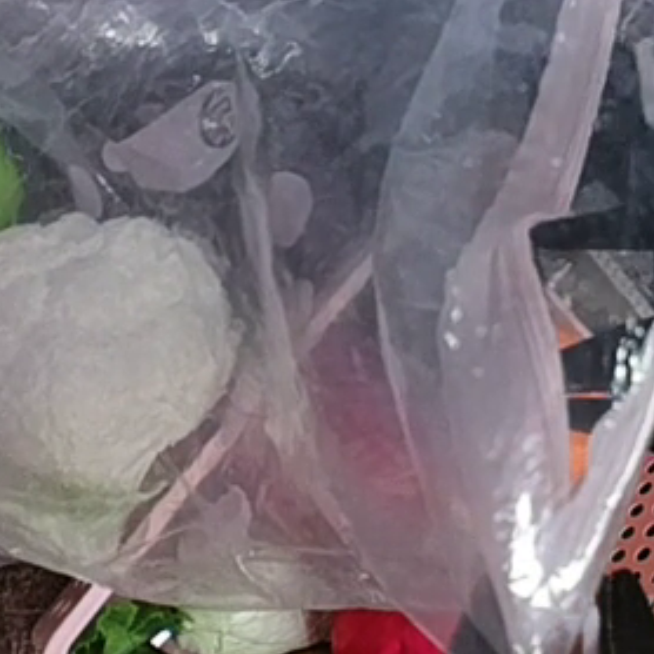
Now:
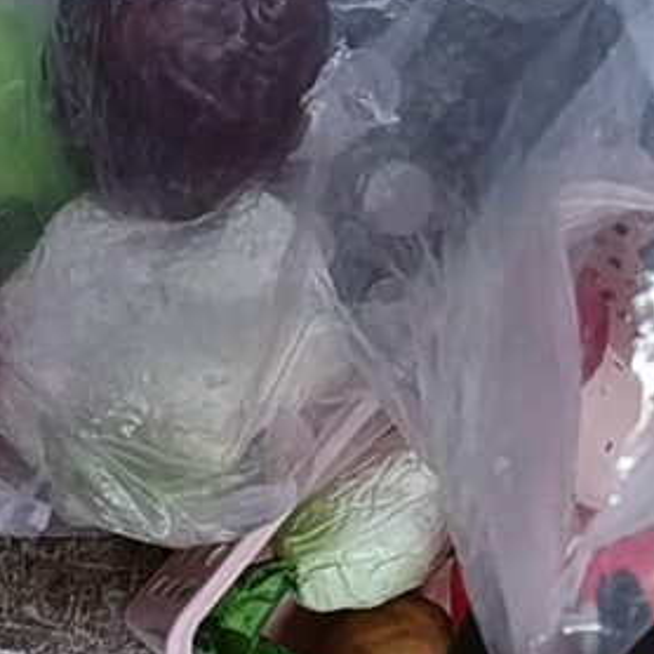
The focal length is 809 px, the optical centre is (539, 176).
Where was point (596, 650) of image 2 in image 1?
on the gripper
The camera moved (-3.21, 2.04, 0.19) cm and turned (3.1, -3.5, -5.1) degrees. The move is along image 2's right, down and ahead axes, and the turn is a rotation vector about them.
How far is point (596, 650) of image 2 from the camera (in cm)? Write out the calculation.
In image 1: it moves with the camera, so can't triangulate
Estimated depth ≈ 7.3 cm
